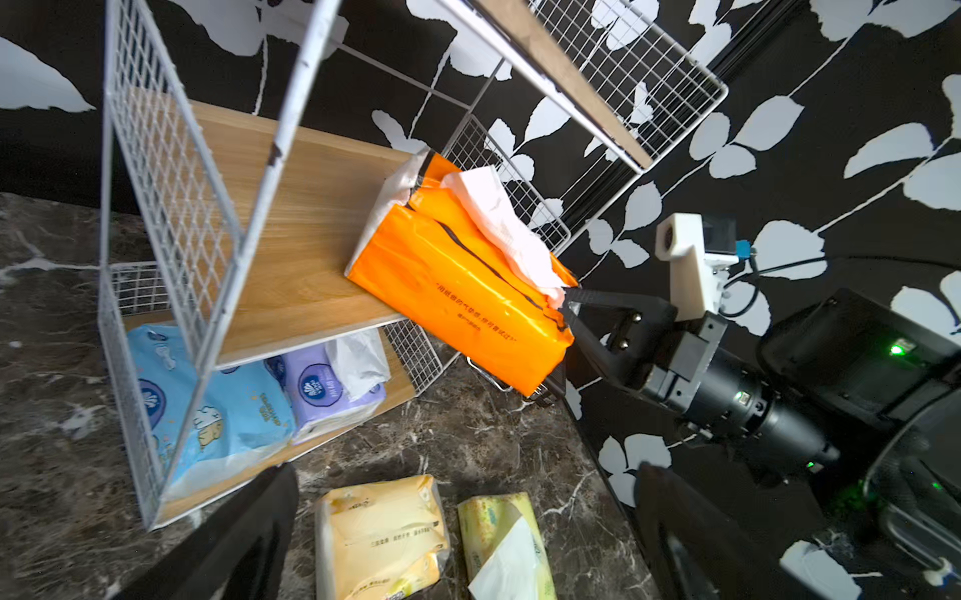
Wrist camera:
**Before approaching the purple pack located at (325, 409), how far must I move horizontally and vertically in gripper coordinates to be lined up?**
147 mm to the left and 165 mm down.

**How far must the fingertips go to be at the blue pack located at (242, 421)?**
302 mm.

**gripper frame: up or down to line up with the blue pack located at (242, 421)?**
Down.

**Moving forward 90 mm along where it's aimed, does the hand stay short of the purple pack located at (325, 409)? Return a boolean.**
True

